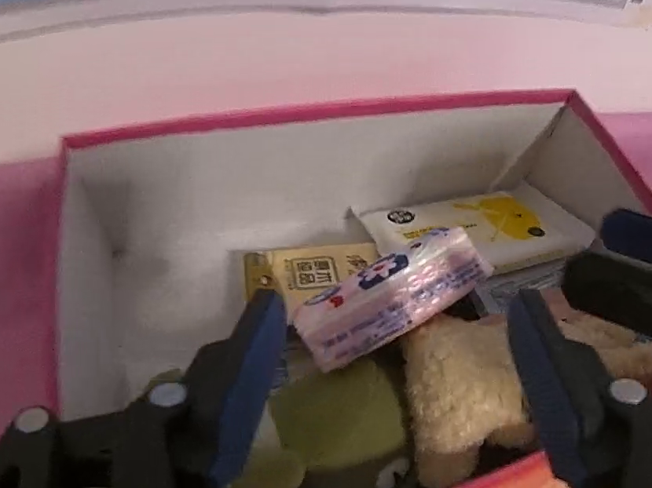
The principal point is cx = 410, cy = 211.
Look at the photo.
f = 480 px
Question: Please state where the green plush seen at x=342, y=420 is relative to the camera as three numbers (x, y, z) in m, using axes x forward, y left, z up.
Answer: 0.157, 0.019, -0.086

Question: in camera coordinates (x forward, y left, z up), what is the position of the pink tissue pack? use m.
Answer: 0.174, -0.008, -0.038

